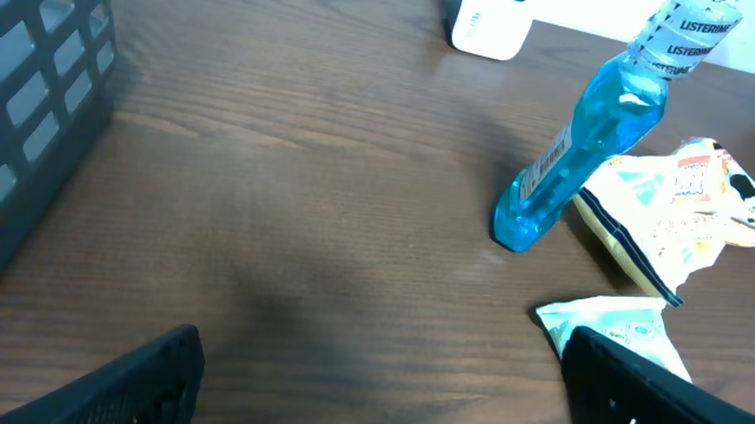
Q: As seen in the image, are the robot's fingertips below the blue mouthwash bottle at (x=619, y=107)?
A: Yes
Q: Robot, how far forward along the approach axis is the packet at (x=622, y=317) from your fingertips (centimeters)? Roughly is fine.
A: 11 centimeters
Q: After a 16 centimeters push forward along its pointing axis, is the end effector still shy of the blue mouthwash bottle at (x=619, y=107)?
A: No
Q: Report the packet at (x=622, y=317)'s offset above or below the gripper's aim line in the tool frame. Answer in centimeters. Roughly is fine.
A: Down 9 centimeters
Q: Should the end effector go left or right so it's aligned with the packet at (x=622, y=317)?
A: Right
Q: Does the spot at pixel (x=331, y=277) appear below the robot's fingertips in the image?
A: No
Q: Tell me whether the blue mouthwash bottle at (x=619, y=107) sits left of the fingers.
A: No
